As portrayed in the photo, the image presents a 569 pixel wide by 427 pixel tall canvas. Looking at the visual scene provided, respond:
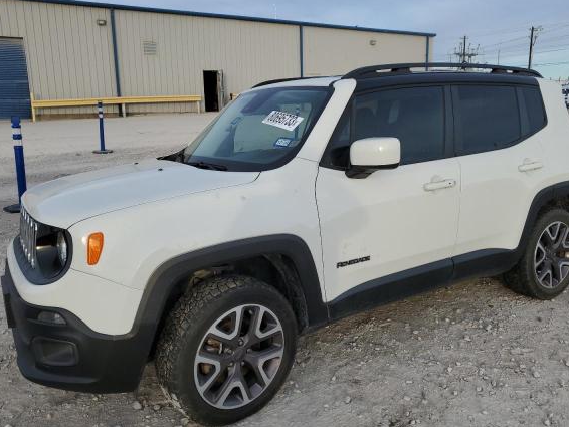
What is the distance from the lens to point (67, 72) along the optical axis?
2551 cm

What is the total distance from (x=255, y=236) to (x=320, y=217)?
41cm

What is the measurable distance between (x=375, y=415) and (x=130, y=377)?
128 cm

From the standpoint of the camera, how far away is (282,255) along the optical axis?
2.80 m

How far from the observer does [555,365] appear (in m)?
3.21

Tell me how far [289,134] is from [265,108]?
501mm

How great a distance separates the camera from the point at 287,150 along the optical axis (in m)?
2.96

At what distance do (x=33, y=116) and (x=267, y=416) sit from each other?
25.7 metres

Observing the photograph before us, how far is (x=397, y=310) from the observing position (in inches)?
158

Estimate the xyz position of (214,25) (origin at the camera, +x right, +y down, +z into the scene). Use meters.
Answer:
(-3.97, -10.68, 29.45)

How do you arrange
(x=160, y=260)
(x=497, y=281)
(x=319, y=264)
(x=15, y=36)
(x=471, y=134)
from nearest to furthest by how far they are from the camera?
(x=160, y=260), (x=319, y=264), (x=471, y=134), (x=497, y=281), (x=15, y=36)

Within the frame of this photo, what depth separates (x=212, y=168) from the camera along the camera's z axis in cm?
302

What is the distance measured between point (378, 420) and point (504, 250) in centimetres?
172

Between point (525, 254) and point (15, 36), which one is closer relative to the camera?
point (525, 254)

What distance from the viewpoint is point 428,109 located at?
3.42 meters

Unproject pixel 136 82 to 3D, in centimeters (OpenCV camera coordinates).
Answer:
(-787, -694, 2759)

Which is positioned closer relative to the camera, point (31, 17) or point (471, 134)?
point (471, 134)

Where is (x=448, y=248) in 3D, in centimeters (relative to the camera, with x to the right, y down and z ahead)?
(108, 23, 345)

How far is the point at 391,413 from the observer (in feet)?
9.10

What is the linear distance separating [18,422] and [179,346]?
3.46 feet

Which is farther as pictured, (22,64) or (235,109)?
(22,64)

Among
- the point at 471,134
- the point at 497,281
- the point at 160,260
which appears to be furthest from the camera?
the point at 497,281

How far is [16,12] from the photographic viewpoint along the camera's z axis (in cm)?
2379
